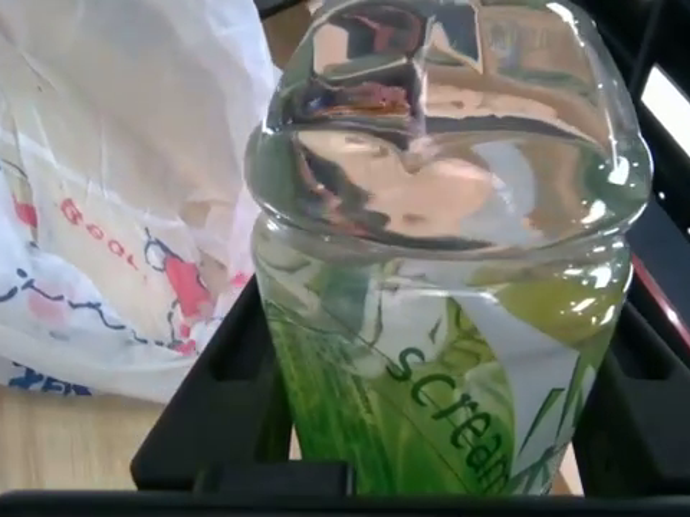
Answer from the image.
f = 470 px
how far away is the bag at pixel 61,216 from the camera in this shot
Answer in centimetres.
26.8 cm
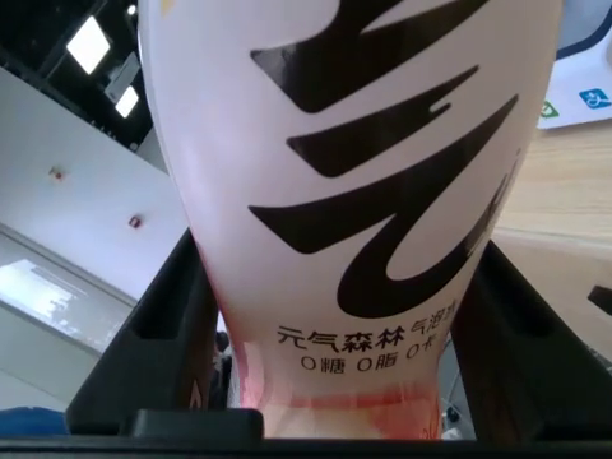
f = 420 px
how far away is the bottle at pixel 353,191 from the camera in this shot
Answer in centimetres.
6.3 cm
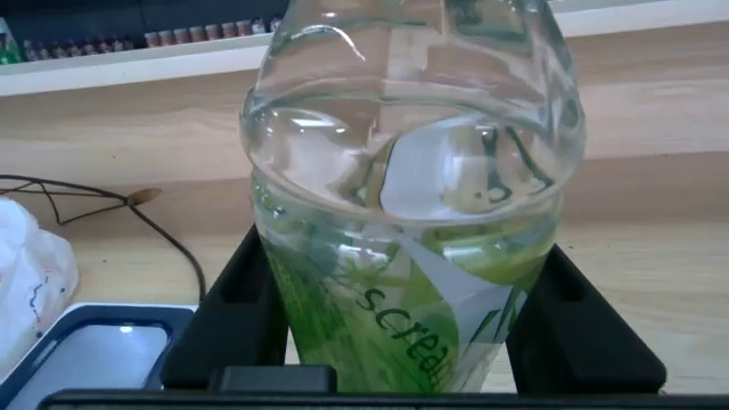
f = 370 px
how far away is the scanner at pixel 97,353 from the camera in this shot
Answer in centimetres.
20.2 cm
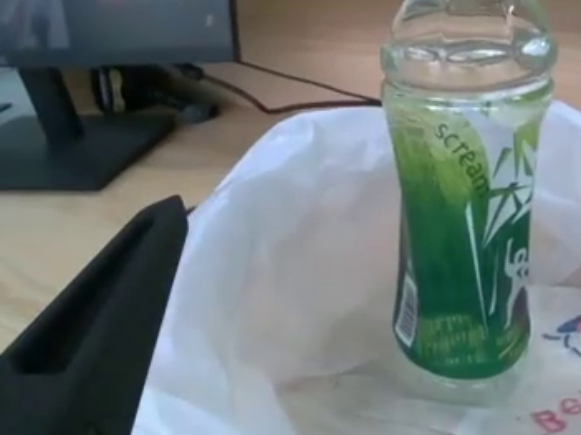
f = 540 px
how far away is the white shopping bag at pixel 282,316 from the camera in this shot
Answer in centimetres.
27.8 cm
